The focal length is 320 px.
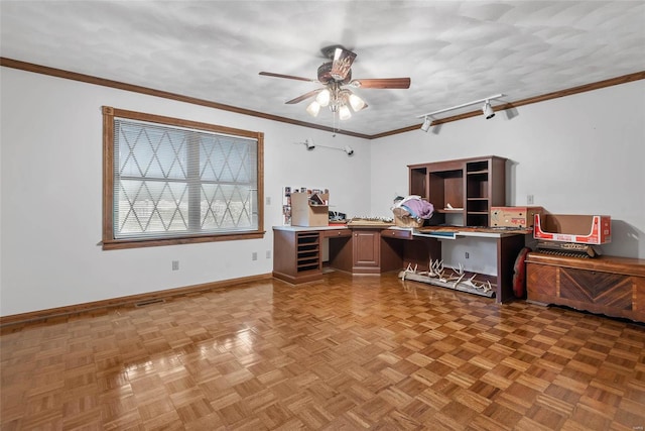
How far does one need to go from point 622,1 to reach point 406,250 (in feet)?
12.9

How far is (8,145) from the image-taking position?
3098 millimetres

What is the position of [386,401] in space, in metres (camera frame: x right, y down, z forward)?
(0.37, 1.09, 1.85)

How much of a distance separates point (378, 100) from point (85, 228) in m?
3.85

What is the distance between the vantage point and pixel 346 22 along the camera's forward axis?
2447mm

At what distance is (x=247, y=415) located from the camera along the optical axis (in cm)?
174

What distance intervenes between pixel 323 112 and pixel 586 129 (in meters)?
3.39

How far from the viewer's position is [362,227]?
5102mm

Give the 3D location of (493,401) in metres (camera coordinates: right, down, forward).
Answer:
(1.00, 1.08, 1.85)

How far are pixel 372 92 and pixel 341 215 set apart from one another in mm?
2434

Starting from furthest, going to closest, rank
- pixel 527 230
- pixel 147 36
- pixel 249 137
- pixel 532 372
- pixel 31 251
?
pixel 249 137 → pixel 527 230 → pixel 31 251 → pixel 147 36 → pixel 532 372

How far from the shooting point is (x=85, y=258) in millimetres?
3494

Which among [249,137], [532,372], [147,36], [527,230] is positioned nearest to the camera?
[532,372]

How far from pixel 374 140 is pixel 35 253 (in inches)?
215

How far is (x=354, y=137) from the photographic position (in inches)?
245

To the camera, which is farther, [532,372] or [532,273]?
[532,273]

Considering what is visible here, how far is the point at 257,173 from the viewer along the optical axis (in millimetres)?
4855

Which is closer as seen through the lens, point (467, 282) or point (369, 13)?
point (369, 13)

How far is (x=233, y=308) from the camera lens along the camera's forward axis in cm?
354

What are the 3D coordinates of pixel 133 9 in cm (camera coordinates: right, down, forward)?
(-138, -150, 231)

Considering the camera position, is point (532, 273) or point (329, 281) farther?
point (329, 281)

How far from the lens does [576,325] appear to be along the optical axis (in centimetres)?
302

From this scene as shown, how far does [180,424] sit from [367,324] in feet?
5.88
